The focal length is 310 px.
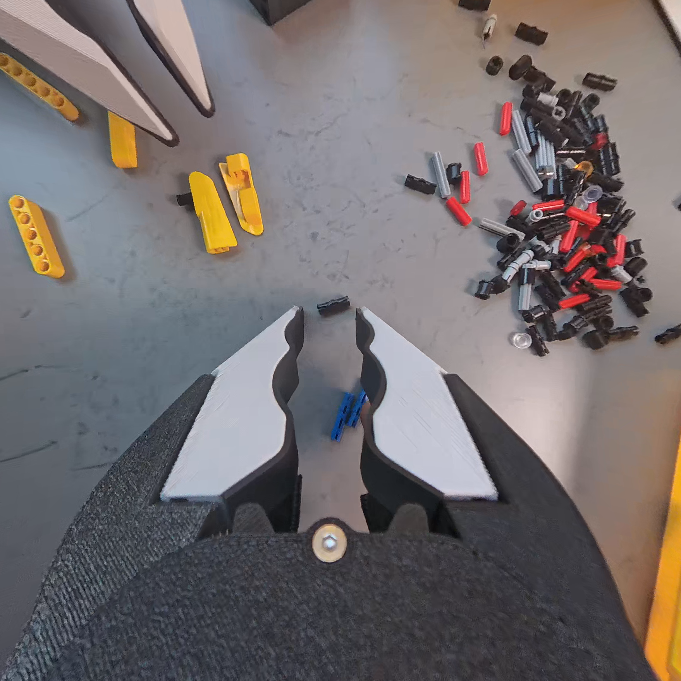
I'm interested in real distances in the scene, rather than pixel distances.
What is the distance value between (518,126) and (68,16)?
7.44 inches

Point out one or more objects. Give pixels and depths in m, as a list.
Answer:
- short black plastic connector pin (333, 305): 0.153 m
- grey counter (323, 102): 0.164 m
- yellow five-hole plastic beam (35, 235): 0.146 m

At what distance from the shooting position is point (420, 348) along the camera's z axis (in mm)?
160

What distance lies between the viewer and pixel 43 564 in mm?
141

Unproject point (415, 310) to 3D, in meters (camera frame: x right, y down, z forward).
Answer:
(0.038, -0.015, 0.161)

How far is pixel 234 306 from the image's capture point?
155 millimetres

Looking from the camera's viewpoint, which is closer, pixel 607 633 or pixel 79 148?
pixel 607 633

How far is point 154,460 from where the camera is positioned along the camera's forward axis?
0.068 meters

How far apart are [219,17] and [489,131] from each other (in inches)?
6.04

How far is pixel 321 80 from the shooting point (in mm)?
164

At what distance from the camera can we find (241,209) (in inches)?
6.02

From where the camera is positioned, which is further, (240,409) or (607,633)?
(240,409)

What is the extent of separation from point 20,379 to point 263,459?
0.156 m

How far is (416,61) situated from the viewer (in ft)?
0.553

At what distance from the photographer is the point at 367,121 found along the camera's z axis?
165mm

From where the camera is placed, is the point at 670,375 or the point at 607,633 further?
the point at 670,375

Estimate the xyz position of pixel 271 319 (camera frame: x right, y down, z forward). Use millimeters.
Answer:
(-35, -10, 156)

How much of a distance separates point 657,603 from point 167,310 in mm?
281
